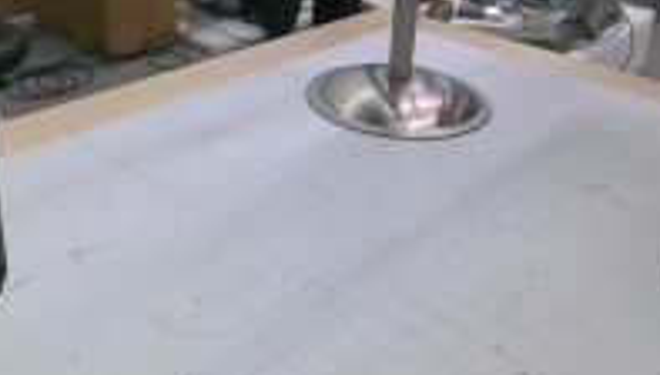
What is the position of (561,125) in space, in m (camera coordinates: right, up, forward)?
(0.181, 0.050, 0.588)

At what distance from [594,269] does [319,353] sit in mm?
170

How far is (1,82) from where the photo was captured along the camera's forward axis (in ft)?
4.070

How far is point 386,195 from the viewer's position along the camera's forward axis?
471 millimetres

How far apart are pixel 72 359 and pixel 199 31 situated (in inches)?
94.30

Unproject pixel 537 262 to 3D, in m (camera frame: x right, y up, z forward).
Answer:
(0.114, -0.041, 0.422)

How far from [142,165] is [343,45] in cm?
31.0

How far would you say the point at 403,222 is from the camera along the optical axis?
1.465 ft

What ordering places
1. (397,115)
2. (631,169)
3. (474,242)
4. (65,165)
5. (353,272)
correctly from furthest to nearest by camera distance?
(397,115), (631,169), (65,165), (474,242), (353,272)

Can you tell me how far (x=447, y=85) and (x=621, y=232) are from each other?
21.2cm

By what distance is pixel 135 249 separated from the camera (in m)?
0.400

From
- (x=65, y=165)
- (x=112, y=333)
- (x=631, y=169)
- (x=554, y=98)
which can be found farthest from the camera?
(x=554, y=98)

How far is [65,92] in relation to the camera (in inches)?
83.20

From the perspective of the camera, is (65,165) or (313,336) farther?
(65,165)

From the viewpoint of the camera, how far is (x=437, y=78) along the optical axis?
624 mm

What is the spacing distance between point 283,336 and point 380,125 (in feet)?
0.784

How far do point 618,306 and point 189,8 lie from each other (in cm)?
257.4

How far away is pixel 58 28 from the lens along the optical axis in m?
2.479

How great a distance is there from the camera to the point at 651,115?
2.035ft

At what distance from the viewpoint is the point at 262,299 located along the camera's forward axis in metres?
0.375

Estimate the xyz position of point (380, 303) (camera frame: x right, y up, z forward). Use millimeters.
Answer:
(24, -57, 379)

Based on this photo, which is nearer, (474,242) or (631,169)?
(474,242)

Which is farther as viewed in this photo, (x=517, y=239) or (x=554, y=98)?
(x=554, y=98)
